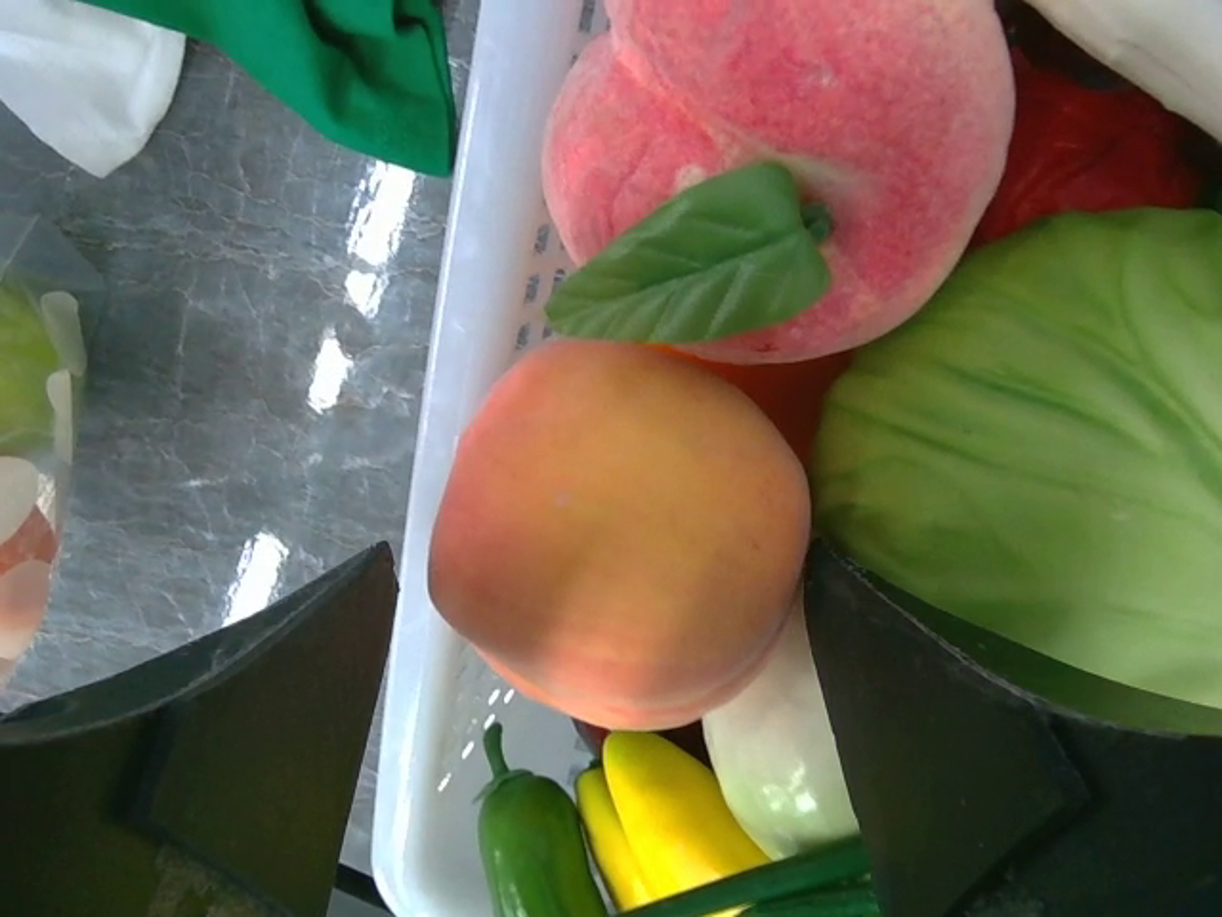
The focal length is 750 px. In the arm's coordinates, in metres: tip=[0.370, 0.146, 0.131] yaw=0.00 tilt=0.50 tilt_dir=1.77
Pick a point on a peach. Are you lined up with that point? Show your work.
Peach: at (621, 535)
Spot straight below the gripper: (597, 564)
Gap right in the image ≈ 0.006 m
Gap up in the image ≈ 0.019 m
Image right, in the arm's axes = (cos(yaw), sin(yaw)) = (cos(0.00), sin(0.00)) = (1.000, 0.000)
Image up, in the arm's axes = (-sin(yaw), cos(yaw)) = (0.000, 1.000)
Move = gap right * image right + gap up * image up = 0.006 * (1.000, 0.000) + 0.019 * (0.000, 1.000) = (0.006, 0.019) m
New position = tip + move = (0.370, 0.146) + (0.006, 0.019) = (0.376, 0.165) m
Length of the move = sqrt(0.006^2 + 0.019^2) = 0.01992 m
Lined up (within 0.02 m)? 0.01992 < 0.02, so yes
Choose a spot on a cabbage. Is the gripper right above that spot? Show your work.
Cabbage: at (1016, 467)
Spot straight below the gripper: (597, 564)
Gap right in the image ≈ 0.068 m
Gap up in the image ≈ 0.030 m
Image right, in the arm's axes = (cos(yaw), sin(yaw)) = (cos(0.00), sin(0.00)) = (1.000, 0.000)
Image up, in the arm's axes = (-sin(yaw), cos(yaw)) = (0.000, 1.000)
Move = gap right * image right + gap up * image up = 0.068 * (1.000, 0.000) + 0.030 * (0.000, 1.000) = (0.068, 0.030) m
New position = tip + move = (0.370, 0.146) + (0.068, 0.030) = (0.438, 0.176) m
Length of the move = sqrt(0.068^2 + 0.030^2) = 0.074 m
Lined up (within 0.02 m)? 0.074 >= 0.02, so no
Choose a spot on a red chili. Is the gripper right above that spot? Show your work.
Red chili: at (1089, 148)
Spot straight below the gripper: (597, 564)
Gap right in the image ≈ 0.095 m
Gap up in the image ≈ 0.078 m
Image right, in the arm's axes = (cos(yaw), sin(yaw)) = (cos(0.00), sin(0.00)) = (1.000, 0.000)
Image up, in the arm's axes = (-sin(yaw), cos(yaw)) = (0.000, 1.000)
Move = gap right * image right + gap up * image up = 0.095 * (1.000, 0.000) + 0.078 * (0.000, 1.000) = (0.095, 0.078) m
New position = tip + move = (0.370, 0.146) + (0.095, 0.078) = (0.465, 0.224) m
Length of the move = sqrt(0.095^2 + 0.078^2) = 0.123 m
Lined up (within 0.02 m)? 0.123 >= 0.02, so no
